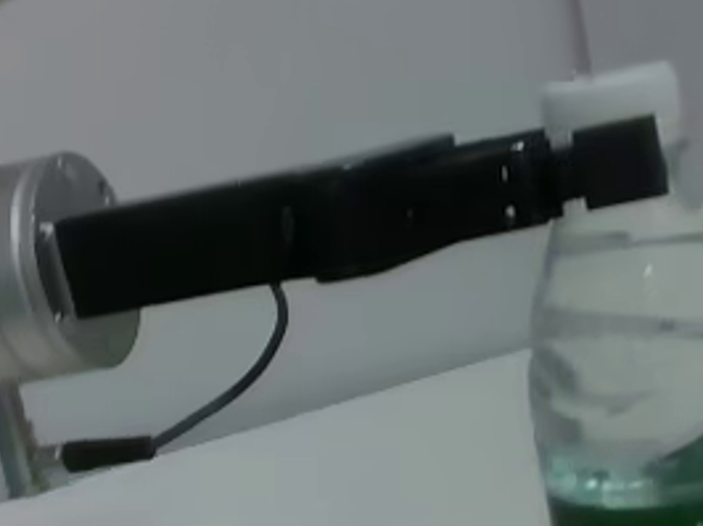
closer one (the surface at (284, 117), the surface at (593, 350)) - the surface at (593, 350)
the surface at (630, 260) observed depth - 37 cm
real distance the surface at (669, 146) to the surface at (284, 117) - 49 cm
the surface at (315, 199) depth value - 37 cm
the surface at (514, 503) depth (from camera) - 65 cm
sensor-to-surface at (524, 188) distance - 37 cm
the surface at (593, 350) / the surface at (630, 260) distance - 2 cm
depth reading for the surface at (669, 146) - 36 cm
